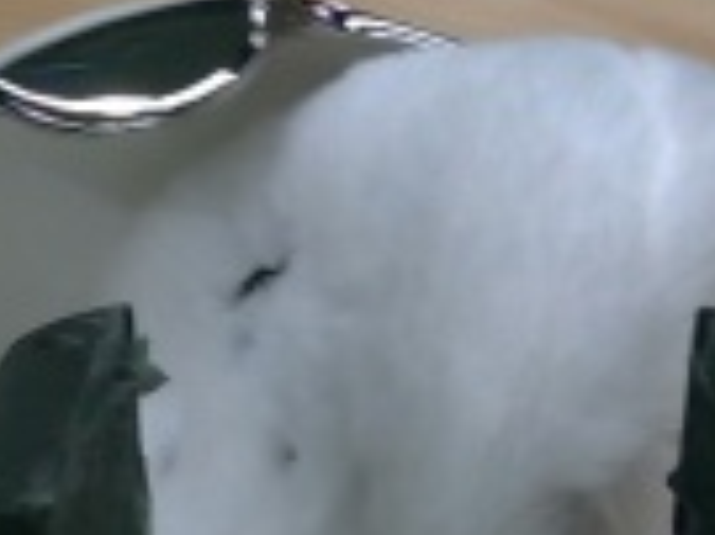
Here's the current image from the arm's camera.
In camera coordinates, the surface at [458, 415] has a depth of 11.3 centimeters.
Between the fluffy white pompom seen at [447, 468] and the surface at [150, 87], the one more in the foreground is the fluffy white pompom seen at [447, 468].
The camera depth at the surface at [500, 458] is 10.9 centimeters.
